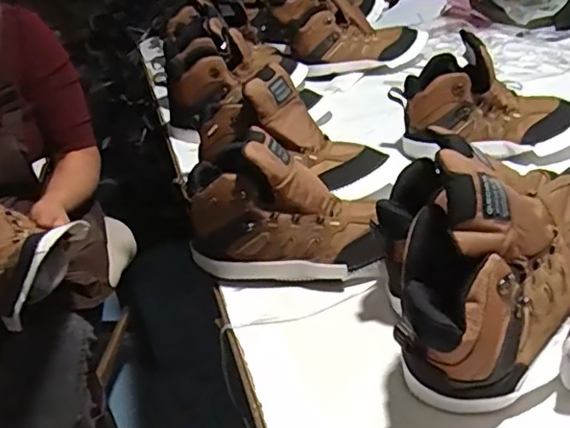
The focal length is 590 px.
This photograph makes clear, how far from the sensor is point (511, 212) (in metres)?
0.475

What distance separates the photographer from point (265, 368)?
0.565 m

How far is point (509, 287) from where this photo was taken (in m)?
0.456

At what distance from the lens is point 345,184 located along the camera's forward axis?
30.27 inches

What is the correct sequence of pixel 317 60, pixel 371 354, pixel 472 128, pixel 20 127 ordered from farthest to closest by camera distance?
pixel 317 60
pixel 20 127
pixel 472 128
pixel 371 354

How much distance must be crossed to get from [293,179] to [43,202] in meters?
0.462

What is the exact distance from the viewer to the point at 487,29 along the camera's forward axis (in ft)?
4.818

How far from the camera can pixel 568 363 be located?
0.499 meters

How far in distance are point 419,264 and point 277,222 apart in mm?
201

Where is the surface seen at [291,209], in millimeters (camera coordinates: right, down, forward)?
(7, -5, 643)

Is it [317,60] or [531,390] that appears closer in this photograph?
[531,390]

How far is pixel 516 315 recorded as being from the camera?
0.468 m

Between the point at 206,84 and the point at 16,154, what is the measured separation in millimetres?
341

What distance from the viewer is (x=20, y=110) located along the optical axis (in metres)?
1.016

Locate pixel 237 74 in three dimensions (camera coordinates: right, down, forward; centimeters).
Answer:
(-7.9, -23.3, 98.3)

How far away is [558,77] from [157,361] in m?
1.247

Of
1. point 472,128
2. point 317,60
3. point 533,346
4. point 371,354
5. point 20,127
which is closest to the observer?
point 533,346

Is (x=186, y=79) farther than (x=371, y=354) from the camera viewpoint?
Yes

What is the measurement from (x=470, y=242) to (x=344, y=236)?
22.4 centimetres

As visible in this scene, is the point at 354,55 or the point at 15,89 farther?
the point at 354,55

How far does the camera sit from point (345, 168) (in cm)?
78.1

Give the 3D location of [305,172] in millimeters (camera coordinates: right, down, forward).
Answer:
(23, -46, 656)

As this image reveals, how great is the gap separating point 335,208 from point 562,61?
781 mm
